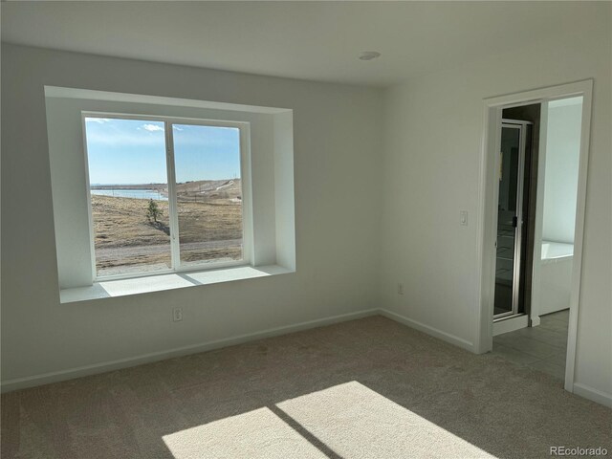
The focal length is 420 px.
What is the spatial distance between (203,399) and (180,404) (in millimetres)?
152

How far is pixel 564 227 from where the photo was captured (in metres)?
5.40

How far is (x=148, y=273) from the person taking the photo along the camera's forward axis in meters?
3.94

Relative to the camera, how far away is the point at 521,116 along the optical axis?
4094 mm

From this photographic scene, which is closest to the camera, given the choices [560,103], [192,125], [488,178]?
[488,178]

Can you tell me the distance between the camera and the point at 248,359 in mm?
3508

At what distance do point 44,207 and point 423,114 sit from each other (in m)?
3.25

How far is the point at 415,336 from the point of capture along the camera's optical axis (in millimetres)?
3986

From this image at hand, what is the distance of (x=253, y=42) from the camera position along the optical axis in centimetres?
280

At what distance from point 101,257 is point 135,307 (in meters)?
0.69

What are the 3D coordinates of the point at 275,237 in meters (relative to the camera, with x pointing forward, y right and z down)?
(4.50, -0.33, 0.09)

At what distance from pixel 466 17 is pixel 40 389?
3753 mm

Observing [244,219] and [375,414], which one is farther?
[244,219]

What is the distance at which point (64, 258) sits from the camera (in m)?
3.50

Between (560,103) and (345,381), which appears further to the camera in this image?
(560,103)

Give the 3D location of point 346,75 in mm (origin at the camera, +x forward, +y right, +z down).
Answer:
(3748, 365, -1389)

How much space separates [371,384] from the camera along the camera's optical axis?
120 inches

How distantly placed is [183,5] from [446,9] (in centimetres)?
143

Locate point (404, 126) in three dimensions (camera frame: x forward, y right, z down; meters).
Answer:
(4.14, 0.98, -1.02)

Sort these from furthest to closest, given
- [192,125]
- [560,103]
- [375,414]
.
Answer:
1. [560,103]
2. [192,125]
3. [375,414]

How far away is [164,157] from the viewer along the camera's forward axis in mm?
3920

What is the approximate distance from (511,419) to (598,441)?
44 cm

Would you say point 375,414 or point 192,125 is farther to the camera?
point 192,125
